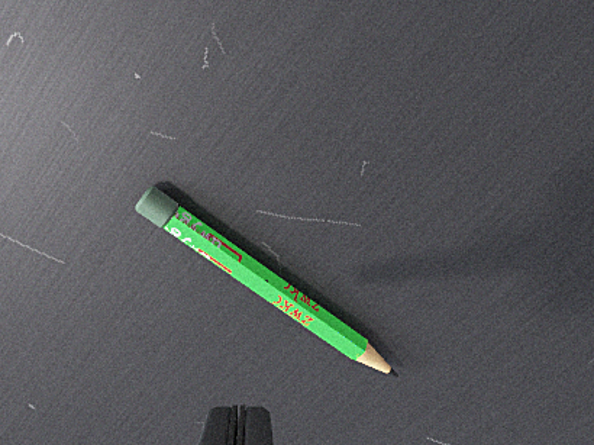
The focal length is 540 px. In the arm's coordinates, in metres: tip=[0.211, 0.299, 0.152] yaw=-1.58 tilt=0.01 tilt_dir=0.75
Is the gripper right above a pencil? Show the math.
Pencil: pixel (257, 277)
Spot straight below the gripper: (251, 290)
Offset right in the picture: about 0.002 m
Offset up in the picture: about 0.009 m
Picture right, in the arm's axes = (cos(yaw), sin(yaw)) = (cos(-1.58), sin(-1.58)) = (-0.009, -1.000)
Picture up, in the arm's axes = (-sin(yaw), cos(yaw)) = (1.000, -0.009)
Move = offset right * picture right + offset up * picture up = 0.002 * (-0.009, -1.000) + 0.009 * (1.000, -0.009) = (0.009, -0.002) m
Target = tip + move = (0.211, 0.299) + (0.009, -0.002) = (0.220, 0.297) m
Distance to move = sqrt(0.009^2 + (-0.002)^2) = 0.009 m
Lined up (within 0.02 m)? 0.009 < 0.02, so yes
